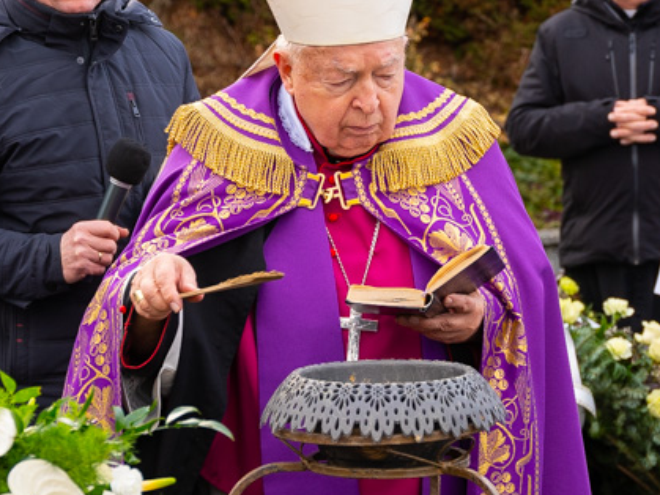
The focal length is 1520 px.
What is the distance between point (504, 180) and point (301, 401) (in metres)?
1.05

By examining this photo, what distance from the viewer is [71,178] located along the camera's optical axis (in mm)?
4063

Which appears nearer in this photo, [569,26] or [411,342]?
[411,342]

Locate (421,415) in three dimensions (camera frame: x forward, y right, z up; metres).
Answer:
(2.32, 0.14, -0.26)

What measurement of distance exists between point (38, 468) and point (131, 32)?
88.0 inches

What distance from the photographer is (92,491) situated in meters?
2.36

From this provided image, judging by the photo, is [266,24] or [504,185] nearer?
[504,185]

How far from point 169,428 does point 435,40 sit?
34.0 feet

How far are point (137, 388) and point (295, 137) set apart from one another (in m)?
0.61

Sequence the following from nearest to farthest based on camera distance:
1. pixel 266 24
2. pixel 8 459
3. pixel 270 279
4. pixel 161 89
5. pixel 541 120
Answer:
pixel 8 459, pixel 270 279, pixel 161 89, pixel 541 120, pixel 266 24

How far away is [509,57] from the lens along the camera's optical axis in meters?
12.7

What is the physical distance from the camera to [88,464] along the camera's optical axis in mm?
2350

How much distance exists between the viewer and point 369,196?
311 centimetres

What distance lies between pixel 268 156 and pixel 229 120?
5.3 inches

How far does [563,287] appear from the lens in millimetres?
5982

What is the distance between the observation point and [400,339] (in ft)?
10.1

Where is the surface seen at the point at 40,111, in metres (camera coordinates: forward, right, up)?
(4.04, -0.77, 0.36)

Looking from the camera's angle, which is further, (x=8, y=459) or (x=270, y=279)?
(x=270, y=279)

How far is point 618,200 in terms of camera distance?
21.8ft

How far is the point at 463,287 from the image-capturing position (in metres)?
2.82

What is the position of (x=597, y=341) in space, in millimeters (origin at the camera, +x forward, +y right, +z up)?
(5708, 1002, -351)

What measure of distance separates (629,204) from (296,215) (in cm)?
379

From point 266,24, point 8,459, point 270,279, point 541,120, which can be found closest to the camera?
point 8,459
